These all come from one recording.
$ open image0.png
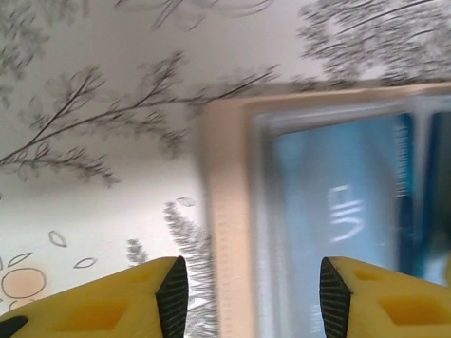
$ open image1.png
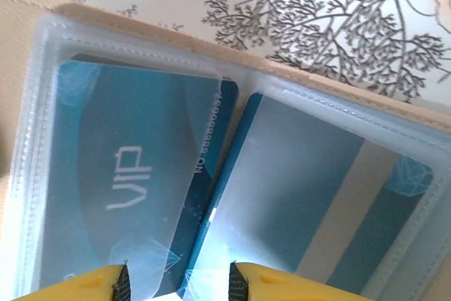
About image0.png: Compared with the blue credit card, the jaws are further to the left in the image.
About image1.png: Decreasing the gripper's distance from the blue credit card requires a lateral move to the left.
